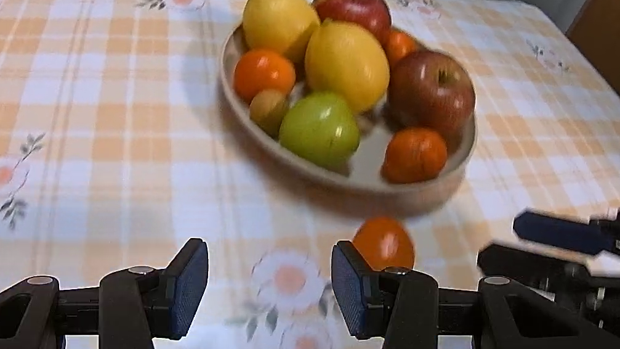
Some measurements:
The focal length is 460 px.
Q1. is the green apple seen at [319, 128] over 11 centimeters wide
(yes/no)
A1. No

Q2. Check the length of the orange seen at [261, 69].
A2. Roughly 4.2 centimeters

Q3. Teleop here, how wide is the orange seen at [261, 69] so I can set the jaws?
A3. Roughly 2.9 centimeters

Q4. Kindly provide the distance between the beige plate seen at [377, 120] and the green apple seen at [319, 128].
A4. Roughly 8.6 centimeters

